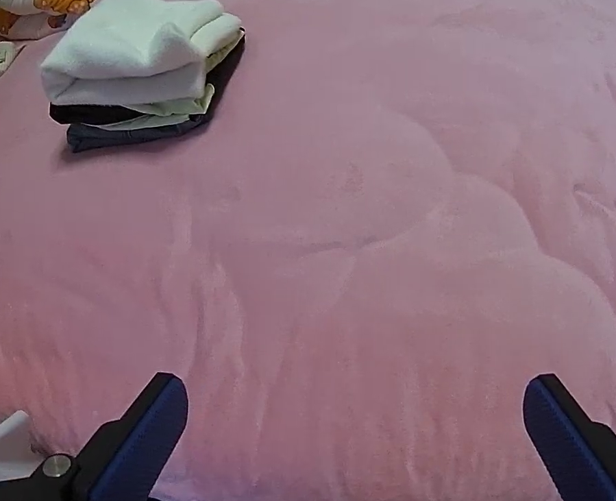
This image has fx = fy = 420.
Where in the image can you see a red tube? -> not in view
